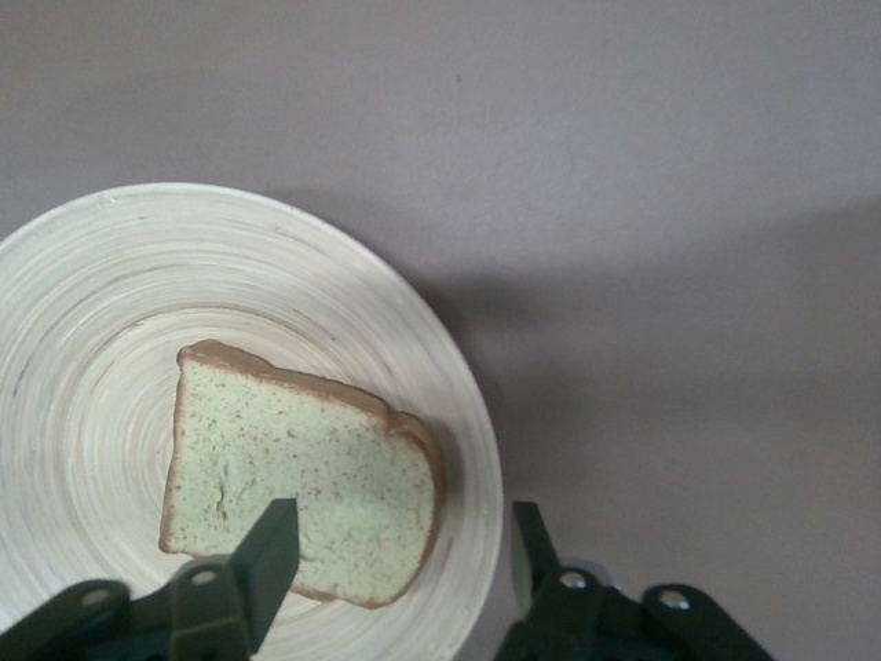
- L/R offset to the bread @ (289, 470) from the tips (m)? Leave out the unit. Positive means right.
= -0.064
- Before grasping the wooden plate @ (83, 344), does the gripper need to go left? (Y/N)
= Y
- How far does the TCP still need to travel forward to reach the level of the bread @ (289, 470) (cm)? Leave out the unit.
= 9.6
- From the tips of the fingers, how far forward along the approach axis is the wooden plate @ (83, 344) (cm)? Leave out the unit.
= 10.9
